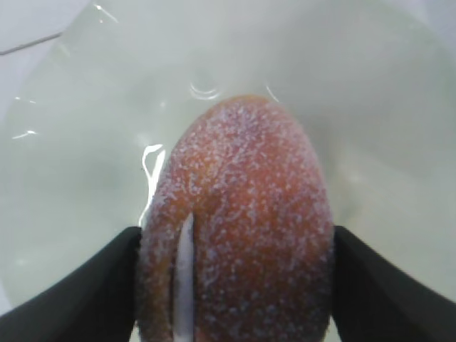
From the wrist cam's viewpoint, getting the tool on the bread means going up.
